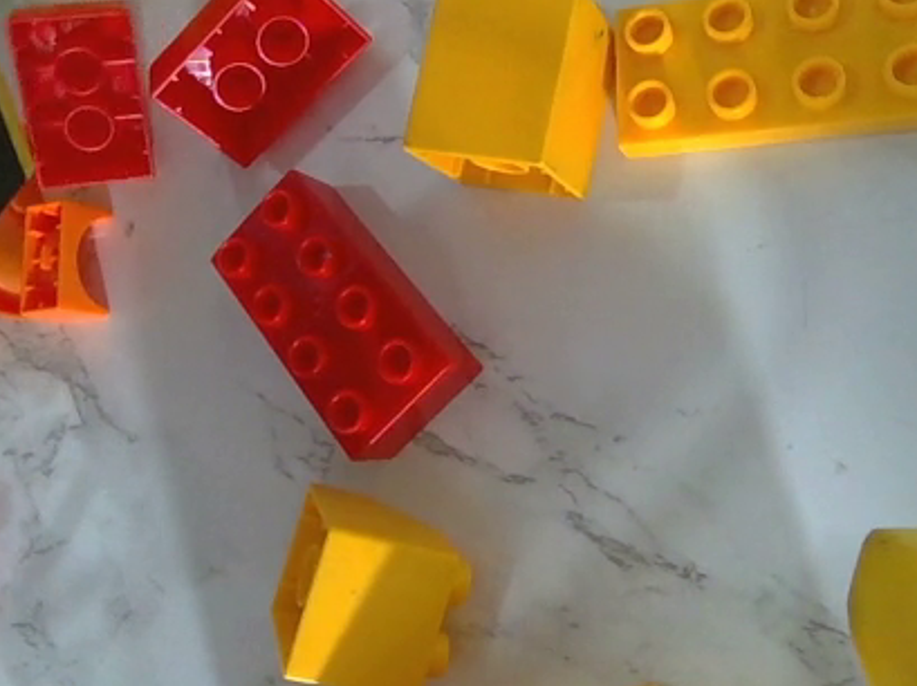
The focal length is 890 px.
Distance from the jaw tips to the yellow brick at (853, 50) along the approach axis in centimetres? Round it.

10

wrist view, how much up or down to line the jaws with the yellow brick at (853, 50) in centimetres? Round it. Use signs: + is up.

3

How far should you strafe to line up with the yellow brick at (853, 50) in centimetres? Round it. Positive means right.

8

